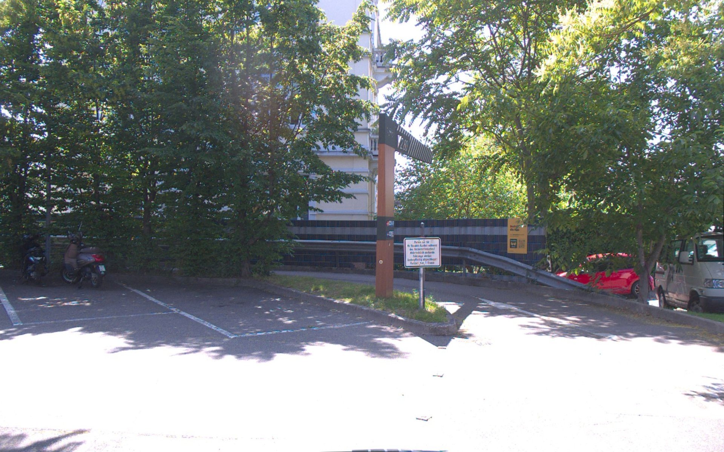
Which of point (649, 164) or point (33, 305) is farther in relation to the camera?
point (649, 164)

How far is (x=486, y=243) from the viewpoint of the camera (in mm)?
16195

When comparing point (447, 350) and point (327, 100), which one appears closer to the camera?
point (447, 350)

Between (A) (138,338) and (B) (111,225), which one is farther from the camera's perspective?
(B) (111,225)

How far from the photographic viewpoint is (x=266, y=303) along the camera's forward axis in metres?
11.6

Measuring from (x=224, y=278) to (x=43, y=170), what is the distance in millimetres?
5967

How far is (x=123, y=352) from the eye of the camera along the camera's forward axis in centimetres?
735

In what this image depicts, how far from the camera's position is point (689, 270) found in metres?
12.8

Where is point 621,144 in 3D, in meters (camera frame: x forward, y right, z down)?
(12.40, 5.16, -1.50)

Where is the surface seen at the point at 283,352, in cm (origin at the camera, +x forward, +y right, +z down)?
(758, -106, 154)

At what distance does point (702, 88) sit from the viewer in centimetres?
1214

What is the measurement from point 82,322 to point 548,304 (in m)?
8.25

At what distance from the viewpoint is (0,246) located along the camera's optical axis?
15685 millimetres

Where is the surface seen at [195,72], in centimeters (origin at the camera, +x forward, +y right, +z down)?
(1301, -369, -307)

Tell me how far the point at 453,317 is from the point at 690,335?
336cm

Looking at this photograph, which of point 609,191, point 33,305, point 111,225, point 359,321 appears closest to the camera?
point 359,321

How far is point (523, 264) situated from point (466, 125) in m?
5.84

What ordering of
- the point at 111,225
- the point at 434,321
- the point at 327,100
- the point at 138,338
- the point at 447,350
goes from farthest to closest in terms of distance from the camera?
the point at 111,225, the point at 327,100, the point at 434,321, the point at 138,338, the point at 447,350

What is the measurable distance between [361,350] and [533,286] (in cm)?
721

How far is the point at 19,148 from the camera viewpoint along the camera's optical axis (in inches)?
550

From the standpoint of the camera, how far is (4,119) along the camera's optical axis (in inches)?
548

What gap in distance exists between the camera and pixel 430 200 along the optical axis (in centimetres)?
2276

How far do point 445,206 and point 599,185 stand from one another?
9.91 m
